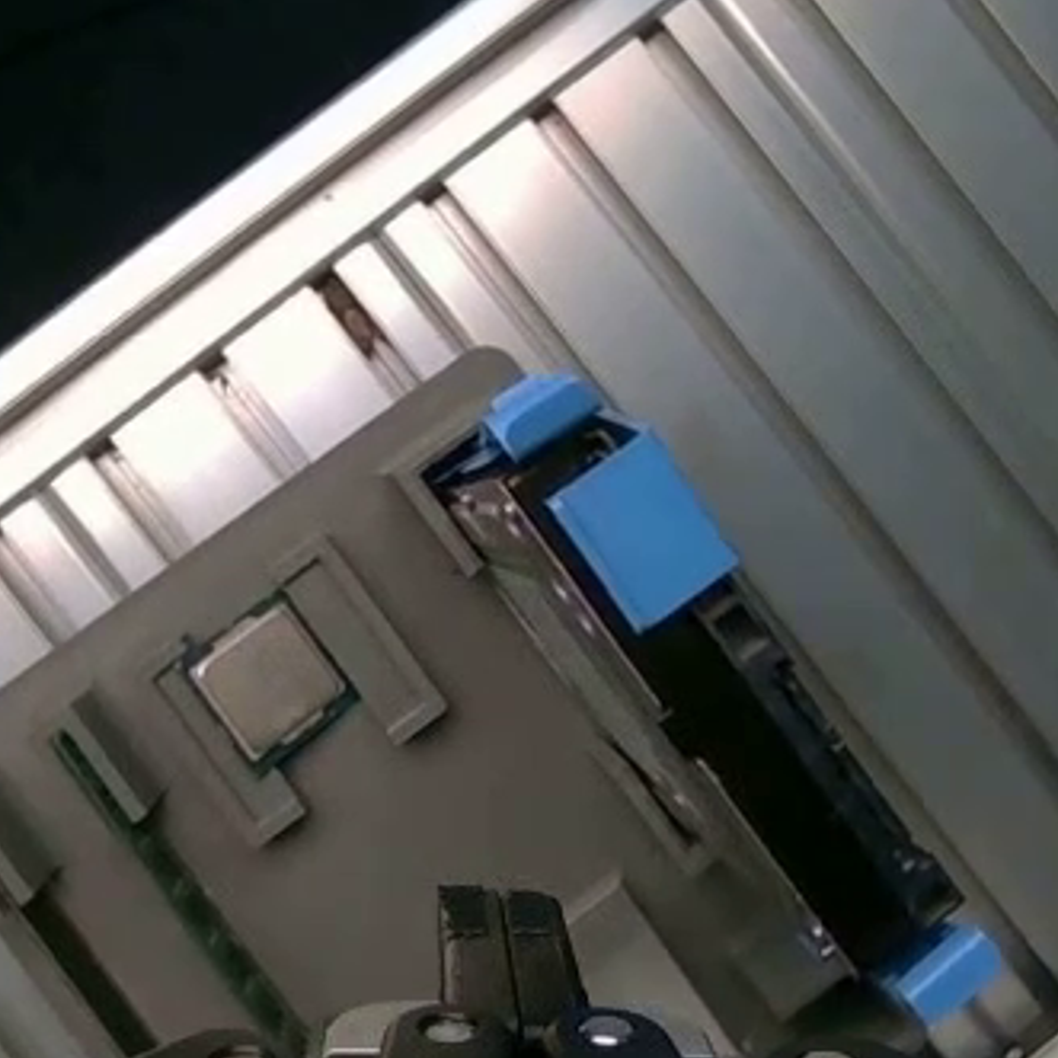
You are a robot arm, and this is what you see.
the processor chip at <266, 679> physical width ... 3.2 cm
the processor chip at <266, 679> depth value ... 34.1 cm
